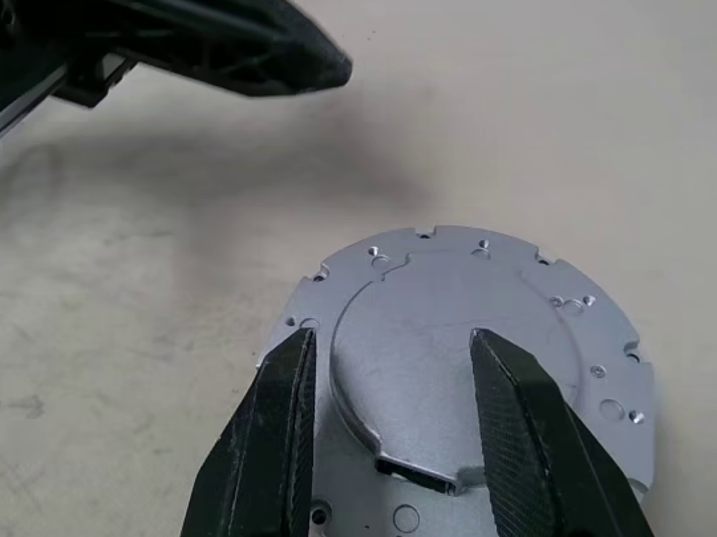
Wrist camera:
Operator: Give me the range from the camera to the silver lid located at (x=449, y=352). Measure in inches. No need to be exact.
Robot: 4 inches.
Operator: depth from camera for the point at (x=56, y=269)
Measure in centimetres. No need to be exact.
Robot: 18 centimetres.
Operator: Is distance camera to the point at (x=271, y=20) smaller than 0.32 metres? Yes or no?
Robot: Yes.
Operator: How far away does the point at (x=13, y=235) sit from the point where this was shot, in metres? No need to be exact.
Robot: 0.19 metres.
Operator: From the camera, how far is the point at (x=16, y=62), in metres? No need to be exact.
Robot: 0.13 metres.
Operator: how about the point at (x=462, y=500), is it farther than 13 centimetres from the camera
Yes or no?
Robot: No.
